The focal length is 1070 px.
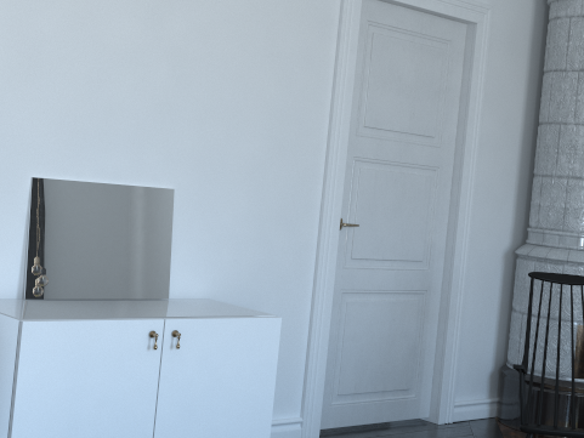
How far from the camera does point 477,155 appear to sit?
624 cm

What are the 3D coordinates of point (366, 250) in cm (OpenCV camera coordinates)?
(41, 17, 584)

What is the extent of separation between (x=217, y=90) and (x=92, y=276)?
1059 mm

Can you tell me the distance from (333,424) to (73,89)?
7.70 ft

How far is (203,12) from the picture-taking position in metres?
4.97

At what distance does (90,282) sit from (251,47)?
54.1 inches

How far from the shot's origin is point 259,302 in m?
5.33

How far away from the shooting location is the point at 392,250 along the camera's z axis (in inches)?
235

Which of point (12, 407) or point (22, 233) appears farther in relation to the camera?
point (22, 233)

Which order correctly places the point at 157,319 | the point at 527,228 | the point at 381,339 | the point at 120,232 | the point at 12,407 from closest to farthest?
the point at 12,407 → the point at 157,319 → the point at 120,232 → the point at 381,339 → the point at 527,228

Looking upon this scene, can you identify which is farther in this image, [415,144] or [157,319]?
[415,144]

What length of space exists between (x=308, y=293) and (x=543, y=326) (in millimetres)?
1529

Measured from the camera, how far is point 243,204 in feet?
17.1

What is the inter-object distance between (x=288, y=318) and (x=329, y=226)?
520mm

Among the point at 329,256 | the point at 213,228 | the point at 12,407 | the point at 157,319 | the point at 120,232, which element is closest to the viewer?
the point at 12,407

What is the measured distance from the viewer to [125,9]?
4.72 meters

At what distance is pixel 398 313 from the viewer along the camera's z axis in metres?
6.04

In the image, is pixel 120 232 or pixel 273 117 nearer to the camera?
pixel 120 232

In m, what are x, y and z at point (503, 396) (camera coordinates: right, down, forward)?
(1.27, 1.07, 6.40)

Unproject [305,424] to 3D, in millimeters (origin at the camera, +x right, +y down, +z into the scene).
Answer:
(73, 1055, 5560)

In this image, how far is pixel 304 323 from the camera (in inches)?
218

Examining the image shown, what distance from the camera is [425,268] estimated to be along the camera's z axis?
616 cm

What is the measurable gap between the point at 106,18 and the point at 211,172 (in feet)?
2.89
